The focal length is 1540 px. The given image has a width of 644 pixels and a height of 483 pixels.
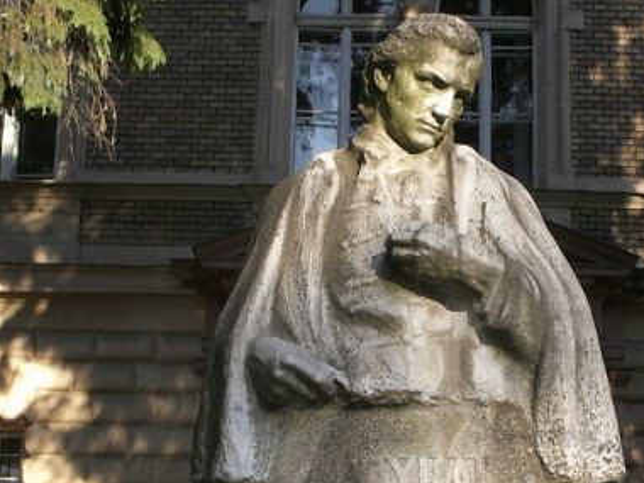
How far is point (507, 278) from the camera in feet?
14.4

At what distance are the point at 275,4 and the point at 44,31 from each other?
225 inches

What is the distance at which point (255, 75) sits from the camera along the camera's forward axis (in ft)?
51.5

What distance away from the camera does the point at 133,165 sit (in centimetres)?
1543

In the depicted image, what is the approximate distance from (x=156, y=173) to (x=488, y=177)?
35.9ft

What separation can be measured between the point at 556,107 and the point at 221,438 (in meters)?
11.7

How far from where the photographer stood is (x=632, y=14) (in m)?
15.8

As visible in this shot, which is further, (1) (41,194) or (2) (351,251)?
(1) (41,194)

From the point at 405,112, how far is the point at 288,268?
1.91 feet

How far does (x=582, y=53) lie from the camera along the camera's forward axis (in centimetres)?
1570

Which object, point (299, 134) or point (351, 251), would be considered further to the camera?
point (299, 134)

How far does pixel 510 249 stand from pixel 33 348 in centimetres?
1103

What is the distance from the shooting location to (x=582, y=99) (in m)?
15.5

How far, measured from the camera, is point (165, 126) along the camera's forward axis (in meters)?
15.5

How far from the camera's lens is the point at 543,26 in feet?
52.5

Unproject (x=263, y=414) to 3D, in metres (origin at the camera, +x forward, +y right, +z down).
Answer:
(4.36, -0.17, 0.49)

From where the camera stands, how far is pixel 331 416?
4.32 m

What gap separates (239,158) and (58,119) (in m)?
1.83

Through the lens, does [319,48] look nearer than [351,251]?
No

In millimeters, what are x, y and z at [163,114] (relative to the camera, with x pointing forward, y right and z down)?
(15588, -1575, -1264)

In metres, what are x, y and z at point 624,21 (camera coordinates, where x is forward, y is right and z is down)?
(15.79, 3.12, -2.27)
